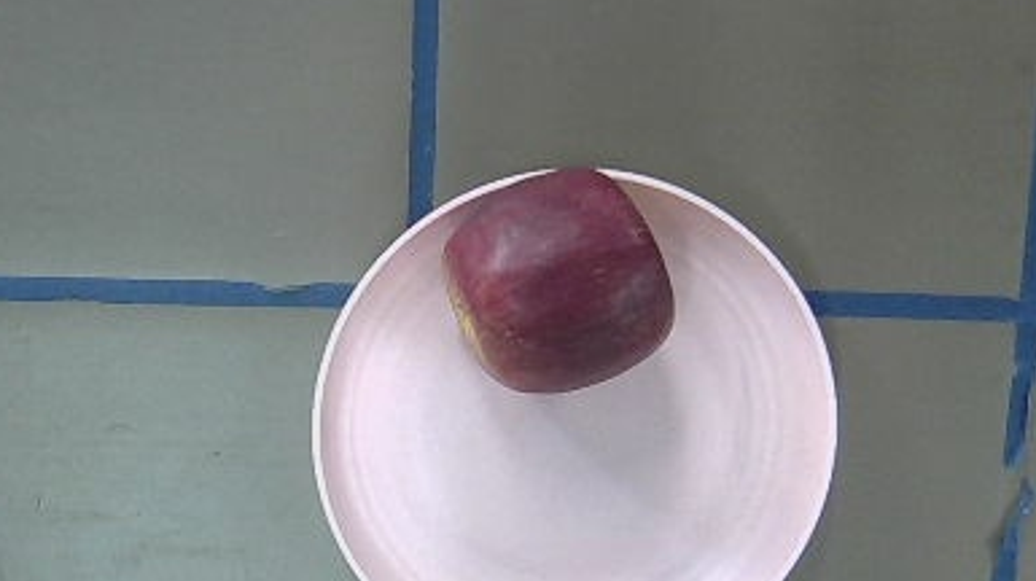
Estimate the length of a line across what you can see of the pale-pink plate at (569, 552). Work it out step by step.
True span ≈ 19.7 cm
Edge pixels: (313, 427), (835, 427)
Span in pixels = 835 − 313 = 522 px
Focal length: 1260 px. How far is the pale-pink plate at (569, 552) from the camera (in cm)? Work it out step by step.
Distance = focal length × true span / span in pixels = 1260 × 19.7 / 522 = 47.6 cm
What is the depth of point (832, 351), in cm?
49.6
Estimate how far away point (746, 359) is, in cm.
48.7
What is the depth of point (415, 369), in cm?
49.2
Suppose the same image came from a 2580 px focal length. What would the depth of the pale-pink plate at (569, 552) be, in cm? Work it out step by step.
Distance = focal length × true span / span in pixels = 2580 × 19.7 / 522 = 97.4 cm
